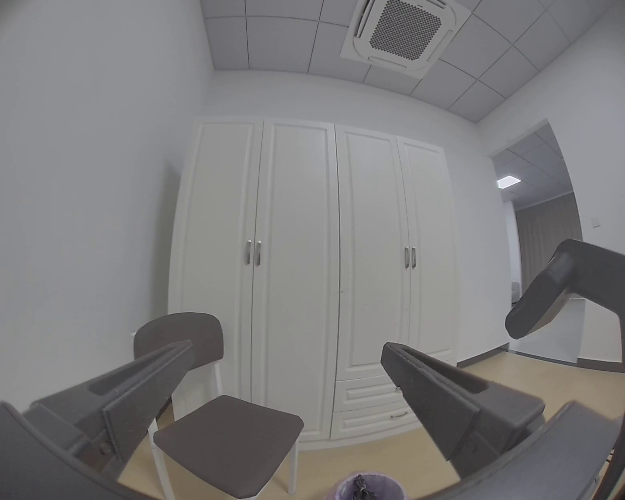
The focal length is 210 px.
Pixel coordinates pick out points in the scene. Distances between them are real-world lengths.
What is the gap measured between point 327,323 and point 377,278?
1.074ft

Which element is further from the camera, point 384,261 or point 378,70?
point 378,70

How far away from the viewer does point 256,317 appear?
2.872ft

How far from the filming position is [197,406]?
2.503 ft

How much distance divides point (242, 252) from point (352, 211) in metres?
0.566

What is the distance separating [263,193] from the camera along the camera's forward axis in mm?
942

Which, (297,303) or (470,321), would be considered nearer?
(297,303)

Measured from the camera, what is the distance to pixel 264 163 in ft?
3.150

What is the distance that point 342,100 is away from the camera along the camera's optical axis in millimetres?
1768

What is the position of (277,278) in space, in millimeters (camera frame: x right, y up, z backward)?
(-154, -125, -913)

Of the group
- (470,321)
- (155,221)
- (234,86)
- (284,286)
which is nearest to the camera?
(284,286)

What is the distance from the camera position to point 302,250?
95.0 centimetres

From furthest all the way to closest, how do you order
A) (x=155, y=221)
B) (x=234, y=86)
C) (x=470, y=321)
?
(x=470, y=321) > (x=234, y=86) > (x=155, y=221)

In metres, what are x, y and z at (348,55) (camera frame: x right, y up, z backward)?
(0.391, 1.823, -1.491)

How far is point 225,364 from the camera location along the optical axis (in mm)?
821

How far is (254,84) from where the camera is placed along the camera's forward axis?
1.606m

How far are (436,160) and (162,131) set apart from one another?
1725 mm

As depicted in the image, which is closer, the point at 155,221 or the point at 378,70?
the point at 155,221

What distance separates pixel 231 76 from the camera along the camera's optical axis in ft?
5.151

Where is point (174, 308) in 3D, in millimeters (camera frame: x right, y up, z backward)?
(-615, -273, -798)

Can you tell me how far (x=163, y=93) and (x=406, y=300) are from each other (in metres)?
1.805

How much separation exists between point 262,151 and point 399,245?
860 mm

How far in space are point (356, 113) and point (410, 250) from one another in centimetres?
148.8
